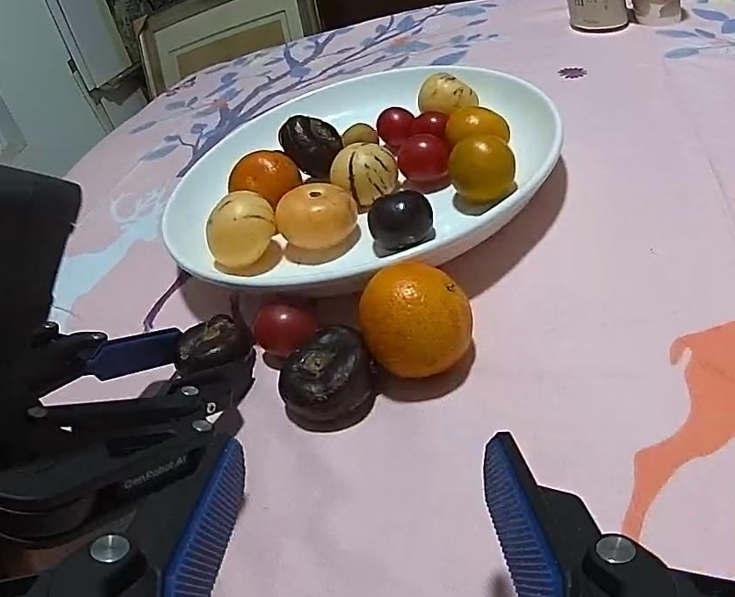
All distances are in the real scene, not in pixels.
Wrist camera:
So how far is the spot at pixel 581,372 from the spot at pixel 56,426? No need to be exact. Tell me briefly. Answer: Best guess: 193 millimeters.
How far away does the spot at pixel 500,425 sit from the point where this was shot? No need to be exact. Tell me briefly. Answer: Somewhere near 198 millimeters.
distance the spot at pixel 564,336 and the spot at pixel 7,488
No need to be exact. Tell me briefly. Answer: Somewhere around 211 millimeters.
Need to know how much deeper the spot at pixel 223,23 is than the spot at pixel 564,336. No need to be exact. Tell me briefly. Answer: About 1200 millimeters.
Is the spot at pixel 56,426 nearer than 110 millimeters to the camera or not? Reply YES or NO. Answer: NO
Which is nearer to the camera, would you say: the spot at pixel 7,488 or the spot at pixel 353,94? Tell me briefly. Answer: The spot at pixel 7,488 is in front.
